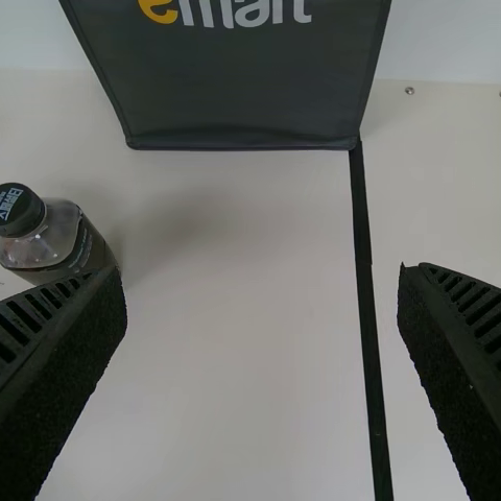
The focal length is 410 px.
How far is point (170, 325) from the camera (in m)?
0.43
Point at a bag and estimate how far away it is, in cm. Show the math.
Position in the image: (198, 73)
Opposite edges: (97, 75), (373, 75)
Apparent span = 373 − 97 = 276 px
True span ≈ 28.9 cm
Distance from the camera = focal length × true span / apparent span = 410 × 28.9 / 276 = 42.9 cm
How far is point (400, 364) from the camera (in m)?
0.42
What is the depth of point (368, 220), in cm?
49.5
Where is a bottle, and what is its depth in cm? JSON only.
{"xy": [47, 242], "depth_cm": 32.6}
